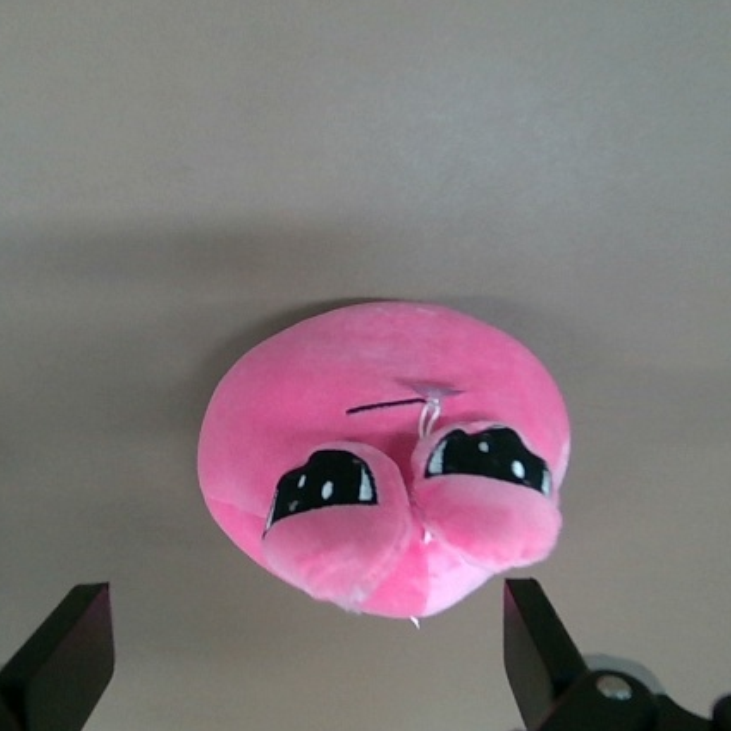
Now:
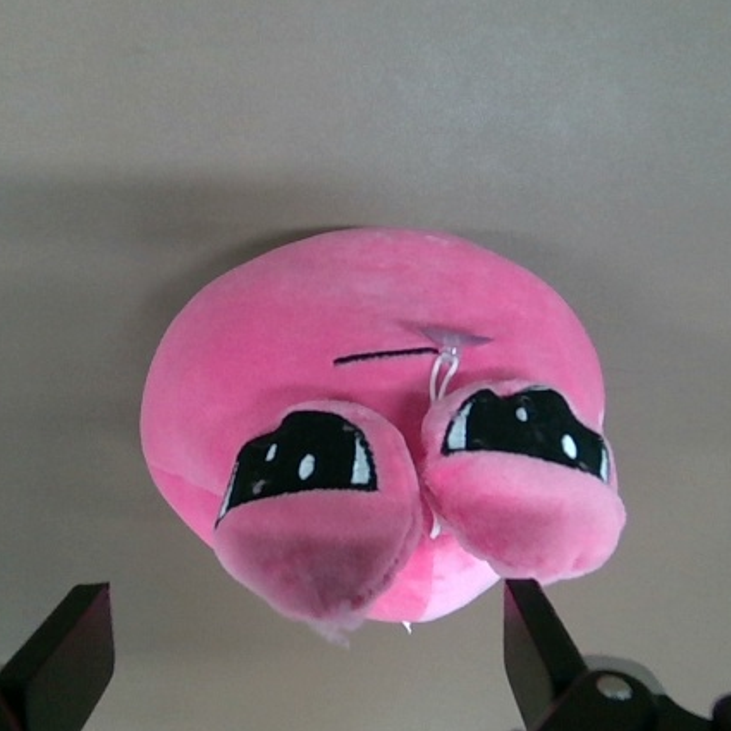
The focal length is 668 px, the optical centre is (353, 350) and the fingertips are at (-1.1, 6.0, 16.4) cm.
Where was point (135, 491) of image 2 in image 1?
[191, 520]
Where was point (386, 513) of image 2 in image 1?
[383, 520]
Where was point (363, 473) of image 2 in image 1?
[367, 493]
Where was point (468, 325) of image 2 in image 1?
[449, 380]
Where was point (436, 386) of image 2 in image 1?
[423, 427]
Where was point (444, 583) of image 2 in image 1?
[438, 580]
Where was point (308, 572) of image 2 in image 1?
[330, 565]
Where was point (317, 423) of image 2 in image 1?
[334, 458]
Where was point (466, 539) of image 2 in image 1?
[444, 539]
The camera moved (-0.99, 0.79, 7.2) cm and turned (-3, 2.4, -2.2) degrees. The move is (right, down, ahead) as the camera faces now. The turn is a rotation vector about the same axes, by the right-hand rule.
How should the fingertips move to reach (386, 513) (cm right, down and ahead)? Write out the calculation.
In image 1: (383, 520)
Lens distortion: small
With the camera's turn undone = (383, 520) rotated by (3, -2.4, 2.2) degrees = (349, 484)
Shift in x = 349 - 386 = -37 px
Pixels from centre = 349 - 353 = -4 px
Depth = (focal length × move right - pixels from centre × move ahead) / shift = (668 × (-0.99) - (-4) × 7.2) / (-37) = (-661.32 - (-28.8)) / (-37) = -632.52 / (-37) = 17.1 cm
Right of the camera = (x - centre x) × depth / focal length = (386 - 353) × 17.1 / 668 = 0.8 cm
Down from the camera = (y - centre y) × depth / focal length = (513 - 350) × 17.1 / 668 = 4.2 cm
Offset = (right, down, depth) - fingertips = (0.8, 4.2, 17.1) - (-1.1, 6.0, 16.4) = (1.9, -1.8, 0.7) cm
Between the fingers? maybe
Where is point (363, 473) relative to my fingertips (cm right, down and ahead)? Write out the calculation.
In image 1: (367, 493)
Lens distortion: small
With the camera's turn undone = (367, 493) rotated by (3, -2.4, 2.2) degrees = (334, 457)
Shift in x = 334 - 363 = -29 px
Pixels from centre = 334 - 353 = -19 px
Depth = (focal length × move right - pixels from centre × move ahead) / shift = (668 × (-0.99) - (-19) × 7.2) / (-29) = (-661.32 - (-136.8)) / (-29) = -524.52 / (-29) = 18.1 cm
Right of the camera = (x - centre x) × depth / focal length = (363 - 353) × 18.1 / 668 = 0.3 cm
Down from the camera = (y - centre y) × depth / focal length = (473 - 350) × 18.1 / 668 = 3.3 cm
Offset = (right, down, depth) - fingertips = (0.3, 3.3, 18.1) - (-1.1, 6.0, 16.4) = (1.4, -2.7, 1.7) cm
Between the fingers? no
